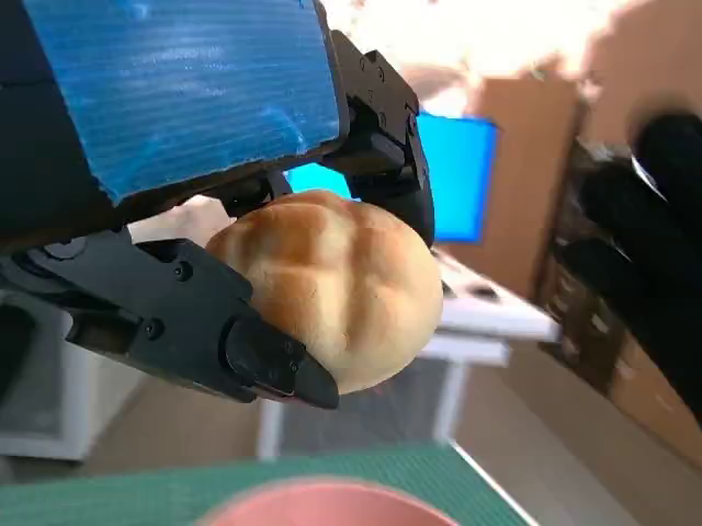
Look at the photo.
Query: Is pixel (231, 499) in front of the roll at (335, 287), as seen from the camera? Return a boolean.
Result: false
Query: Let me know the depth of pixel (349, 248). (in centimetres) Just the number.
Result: 13.1
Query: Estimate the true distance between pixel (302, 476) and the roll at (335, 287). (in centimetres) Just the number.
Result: 37.5
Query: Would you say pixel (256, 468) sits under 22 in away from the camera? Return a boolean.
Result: true
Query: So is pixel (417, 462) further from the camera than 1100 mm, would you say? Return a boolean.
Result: false
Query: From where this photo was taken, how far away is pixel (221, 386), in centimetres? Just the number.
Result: 8.9
